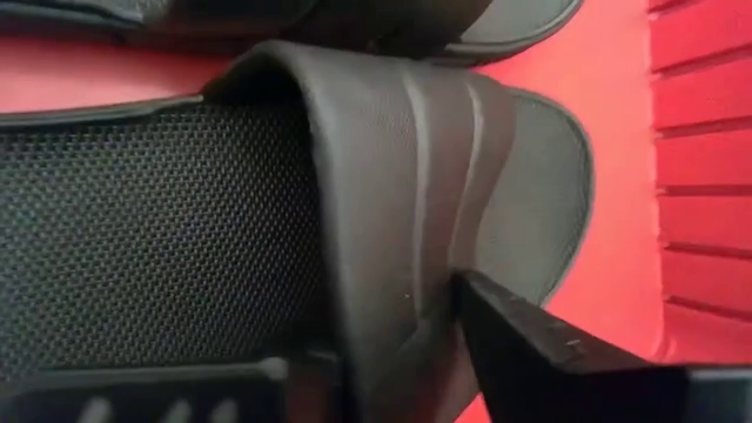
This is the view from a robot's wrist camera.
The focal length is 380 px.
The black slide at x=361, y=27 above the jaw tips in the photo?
Yes.
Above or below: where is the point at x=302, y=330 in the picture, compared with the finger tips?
The point at x=302, y=330 appears below the finger tips in the picture.
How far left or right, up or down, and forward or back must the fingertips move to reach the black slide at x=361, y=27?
That's 0.6 in to the left, 2.7 in up and 0.6 in forward.
